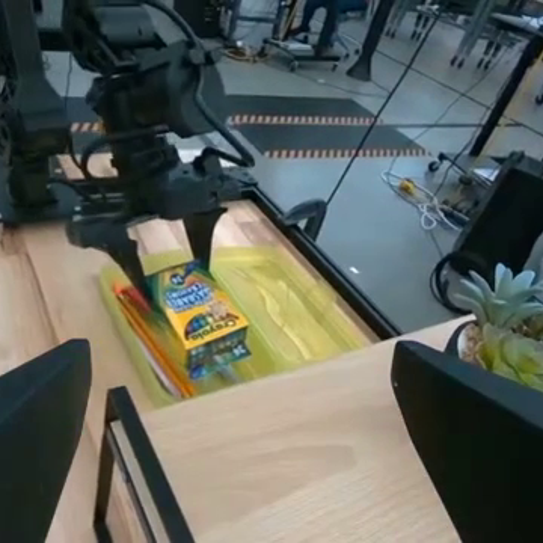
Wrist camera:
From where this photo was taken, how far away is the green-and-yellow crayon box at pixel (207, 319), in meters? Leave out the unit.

0.487

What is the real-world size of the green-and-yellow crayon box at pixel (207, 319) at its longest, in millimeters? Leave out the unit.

116

